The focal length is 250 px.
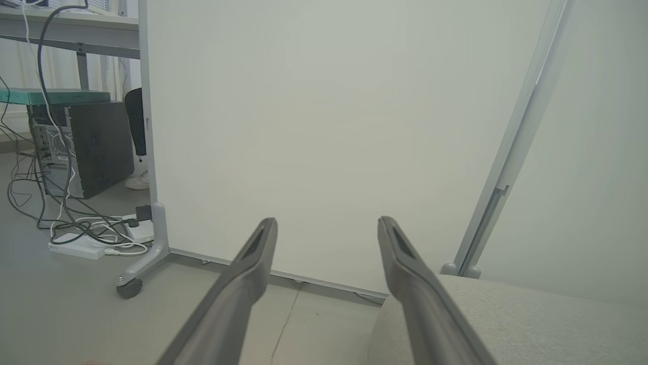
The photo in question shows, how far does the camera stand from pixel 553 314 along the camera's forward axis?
1.248 feet

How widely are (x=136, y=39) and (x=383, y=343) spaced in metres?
0.963

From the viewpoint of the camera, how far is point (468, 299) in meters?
0.408

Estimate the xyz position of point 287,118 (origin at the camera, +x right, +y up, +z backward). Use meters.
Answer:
(-0.087, 0.167, -0.660)

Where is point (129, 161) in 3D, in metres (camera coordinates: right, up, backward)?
(-1.246, 0.129, -1.610)

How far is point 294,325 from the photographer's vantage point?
71.3cm

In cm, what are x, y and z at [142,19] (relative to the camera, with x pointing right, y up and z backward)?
(-44.8, 41.0, -60.9)

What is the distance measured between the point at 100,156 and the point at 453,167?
165.6 cm

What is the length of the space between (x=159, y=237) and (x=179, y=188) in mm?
200

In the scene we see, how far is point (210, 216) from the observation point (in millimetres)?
792

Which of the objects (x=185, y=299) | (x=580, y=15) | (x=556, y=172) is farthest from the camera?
(x=185, y=299)

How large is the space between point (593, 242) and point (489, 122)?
0.475 meters

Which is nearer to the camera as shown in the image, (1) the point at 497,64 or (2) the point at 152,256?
(1) the point at 497,64

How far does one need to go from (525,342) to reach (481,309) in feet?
0.225

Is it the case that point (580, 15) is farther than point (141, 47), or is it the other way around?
point (141, 47)

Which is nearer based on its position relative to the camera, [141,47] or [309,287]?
[141,47]

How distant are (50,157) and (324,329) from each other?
142.3 centimetres

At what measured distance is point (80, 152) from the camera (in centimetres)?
114.5

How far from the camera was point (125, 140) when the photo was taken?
1524 millimetres

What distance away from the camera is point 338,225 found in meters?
0.751

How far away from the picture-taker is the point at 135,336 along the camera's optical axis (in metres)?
0.611

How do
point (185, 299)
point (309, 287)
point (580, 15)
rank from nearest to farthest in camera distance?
point (580, 15) → point (185, 299) → point (309, 287)

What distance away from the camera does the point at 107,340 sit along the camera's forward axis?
0.586 metres
